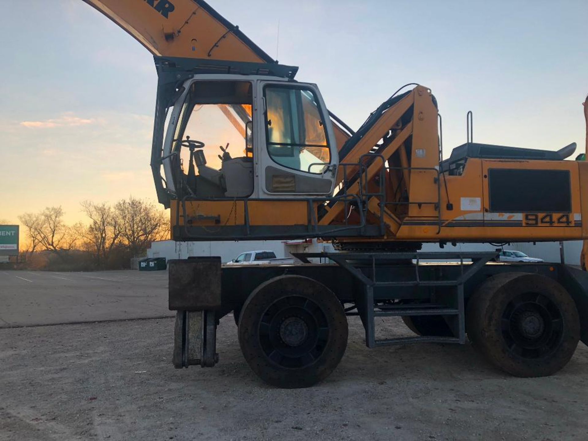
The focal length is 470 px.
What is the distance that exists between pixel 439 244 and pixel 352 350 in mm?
2288

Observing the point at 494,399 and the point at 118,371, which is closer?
the point at 494,399

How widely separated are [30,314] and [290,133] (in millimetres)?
10560

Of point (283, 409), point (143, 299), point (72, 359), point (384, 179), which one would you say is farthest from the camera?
point (143, 299)

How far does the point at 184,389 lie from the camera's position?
5.55m

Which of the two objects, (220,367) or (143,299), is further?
(143,299)

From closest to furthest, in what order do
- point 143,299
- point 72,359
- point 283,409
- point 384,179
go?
1. point 283,409
2. point 384,179
3. point 72,359
4. point 143,299

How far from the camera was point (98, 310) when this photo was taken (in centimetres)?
1363

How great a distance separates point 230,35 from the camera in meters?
6.38

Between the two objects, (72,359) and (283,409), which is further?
(72,359)

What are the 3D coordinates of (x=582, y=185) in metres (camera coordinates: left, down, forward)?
(-4.04, -0.49, 6.53)

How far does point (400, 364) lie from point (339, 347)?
1.62 metres

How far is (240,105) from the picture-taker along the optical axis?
5.90 m

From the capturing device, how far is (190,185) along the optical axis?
5562mm

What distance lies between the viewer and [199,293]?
17.9 feet

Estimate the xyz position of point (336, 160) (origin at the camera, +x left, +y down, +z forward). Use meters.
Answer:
(-0.52, -0.74, 5.72)

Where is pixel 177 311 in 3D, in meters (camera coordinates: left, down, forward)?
(1.39, 1.09, 5.60)

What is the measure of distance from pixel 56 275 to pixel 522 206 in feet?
149

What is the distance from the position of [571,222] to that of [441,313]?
2.36 metres

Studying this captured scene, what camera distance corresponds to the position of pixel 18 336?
9.41 meters

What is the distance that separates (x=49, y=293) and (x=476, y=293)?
18215mm

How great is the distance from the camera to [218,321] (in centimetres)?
615

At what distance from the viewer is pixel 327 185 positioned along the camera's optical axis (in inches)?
225
